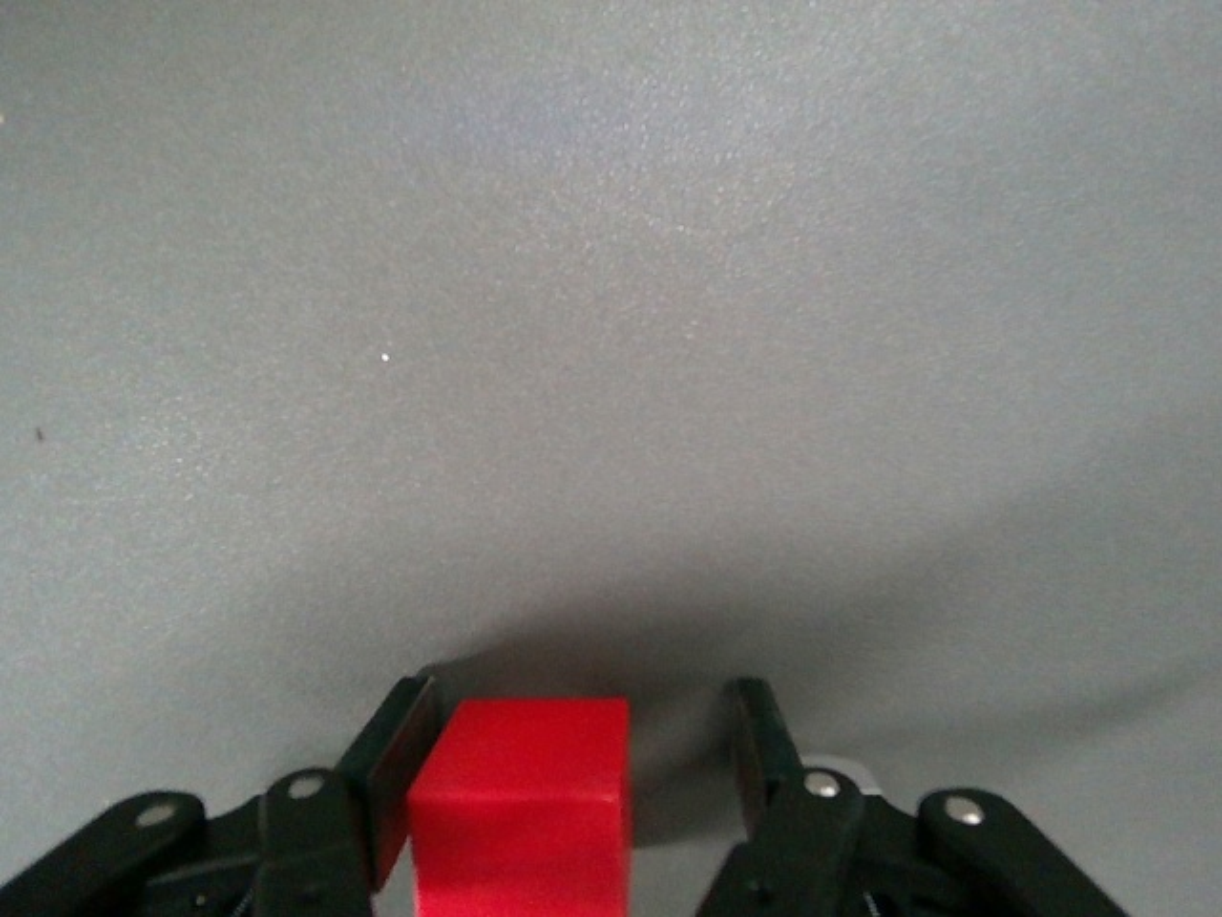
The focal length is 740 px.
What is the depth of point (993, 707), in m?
0.146
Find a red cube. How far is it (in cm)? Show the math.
Position in the image: (520, 820)
Opposite edges: (409, 808), (629, 808)
Span in pixels = 629 - 409 = 220 px
Actual span ≈ 3.5 cm
Distance from the camera = focal length * actual span / span in pixels = 740 * 3.5 / 220 = 11.8 cm
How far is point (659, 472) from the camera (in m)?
0.145
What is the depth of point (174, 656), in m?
0.152
